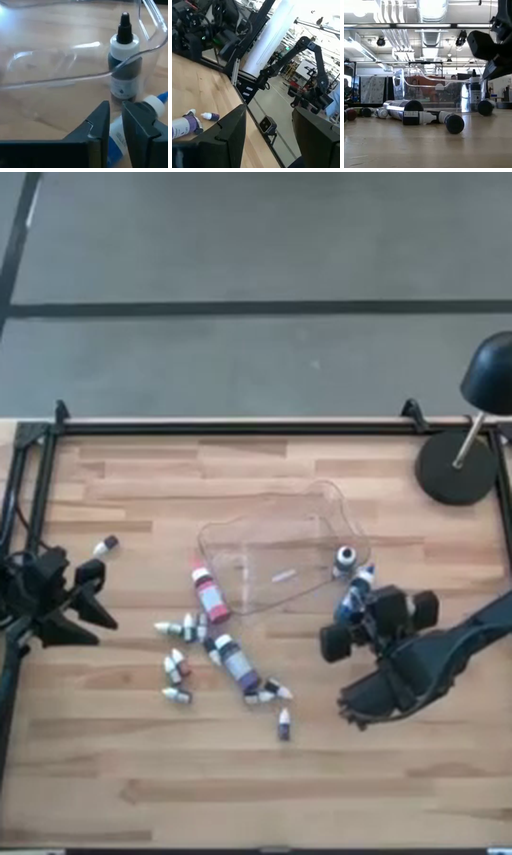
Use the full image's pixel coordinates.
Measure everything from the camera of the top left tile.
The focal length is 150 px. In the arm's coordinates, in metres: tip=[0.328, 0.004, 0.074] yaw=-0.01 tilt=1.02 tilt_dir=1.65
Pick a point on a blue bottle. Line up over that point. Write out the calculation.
Blue bottle: at (154, 105)
Where the gripper would land: (122, 144)
Error right in the picture ≈ 0.040 m
Error up in the picture ≈ 0.035 m
Picture right, in the arm's axes = (cos(yaw), sin(yaw)) = (cos(-0.01), sin(-0.01)) = (1.000, -0.010)
Picture up, in the arm's axes = (-sin(yaw), cos(yaw)) = (0.010, 1.000)
Move = error right × picture right + error up × picture up = 0.040 × (1.000, -0.010) + 0.035 × (0.010, 1.000) = (0.040, 0.035) m
New position = tip + move = (0.328, 0.004) + (0.040, 0.035) = (0.368, 0.039) m
Length of the move = √(0.040² + 0.035²) = 0.053 m
Lined up already (within 0.02 m)? 0.053 ≥ 0.02, so no
